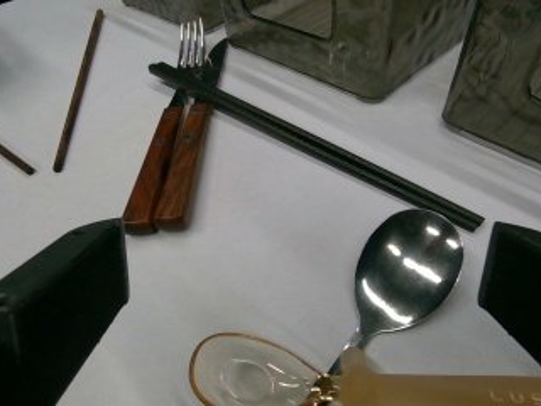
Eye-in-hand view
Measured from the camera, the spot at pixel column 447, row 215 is 6.5 inches away.
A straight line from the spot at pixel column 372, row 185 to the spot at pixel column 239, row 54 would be 6.7 inches long.
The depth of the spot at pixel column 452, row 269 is 5.4 inches.
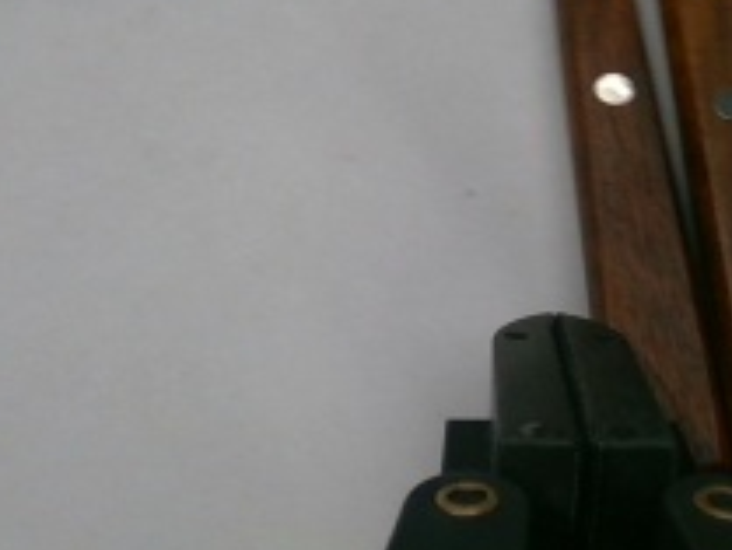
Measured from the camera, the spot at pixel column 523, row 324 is 4.0 inches away.
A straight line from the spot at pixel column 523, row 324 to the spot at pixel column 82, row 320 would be 2.8 inches long.
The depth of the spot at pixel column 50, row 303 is 5.2 inches.
